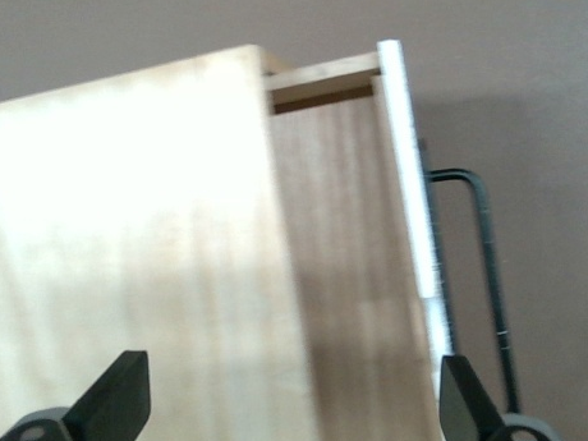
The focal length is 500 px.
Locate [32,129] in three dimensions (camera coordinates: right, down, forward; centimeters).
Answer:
(-15.7, -5.5, 30.4)

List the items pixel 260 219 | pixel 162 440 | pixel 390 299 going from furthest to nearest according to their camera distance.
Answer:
pixel 390 299
pixel 162 440
pixel 260 219

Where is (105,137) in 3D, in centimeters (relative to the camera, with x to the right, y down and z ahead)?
(-10.8, -4.8, 29.0)

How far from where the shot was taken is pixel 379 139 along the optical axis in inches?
12.70

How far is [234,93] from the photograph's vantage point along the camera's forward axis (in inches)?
10.42

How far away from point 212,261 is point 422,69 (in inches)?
10.79

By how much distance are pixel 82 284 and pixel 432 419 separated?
0.236 m

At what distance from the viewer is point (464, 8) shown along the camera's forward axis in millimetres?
419

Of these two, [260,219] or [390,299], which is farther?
[390,299]

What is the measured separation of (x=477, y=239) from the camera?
17.16 inches

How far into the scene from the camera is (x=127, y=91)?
0.928 ft

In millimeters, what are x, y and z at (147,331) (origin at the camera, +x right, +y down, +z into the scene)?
(-84, 64, 296)

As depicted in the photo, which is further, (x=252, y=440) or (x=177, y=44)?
(x=177, y=44)

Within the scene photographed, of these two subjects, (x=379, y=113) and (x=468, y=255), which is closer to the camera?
(x=379, y=113)

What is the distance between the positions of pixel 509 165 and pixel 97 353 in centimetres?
35.1

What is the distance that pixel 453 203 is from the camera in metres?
0.438

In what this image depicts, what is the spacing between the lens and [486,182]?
430 mm

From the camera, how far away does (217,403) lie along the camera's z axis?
0.947ft

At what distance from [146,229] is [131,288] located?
0.036 meters

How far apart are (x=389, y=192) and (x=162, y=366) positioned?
6.85 inches

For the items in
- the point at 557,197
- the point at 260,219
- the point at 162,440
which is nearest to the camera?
the point at 260,219

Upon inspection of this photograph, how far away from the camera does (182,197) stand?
28.1 cm

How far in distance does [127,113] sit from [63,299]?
121mm
